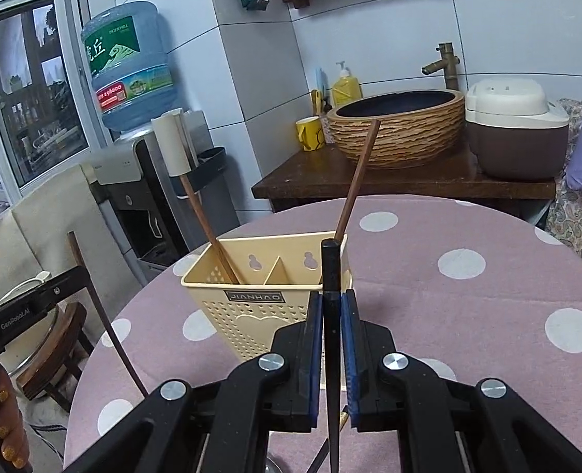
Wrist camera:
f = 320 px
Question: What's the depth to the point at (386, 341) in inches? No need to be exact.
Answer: 4

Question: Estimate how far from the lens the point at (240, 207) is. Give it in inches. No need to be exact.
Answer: 43

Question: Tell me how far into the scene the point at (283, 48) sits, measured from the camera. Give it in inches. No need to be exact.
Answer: 39

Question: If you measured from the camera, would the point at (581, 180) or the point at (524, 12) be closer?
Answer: point at (581, 180)

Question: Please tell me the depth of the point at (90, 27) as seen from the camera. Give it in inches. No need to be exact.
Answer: 25

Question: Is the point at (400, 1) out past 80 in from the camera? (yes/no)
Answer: no

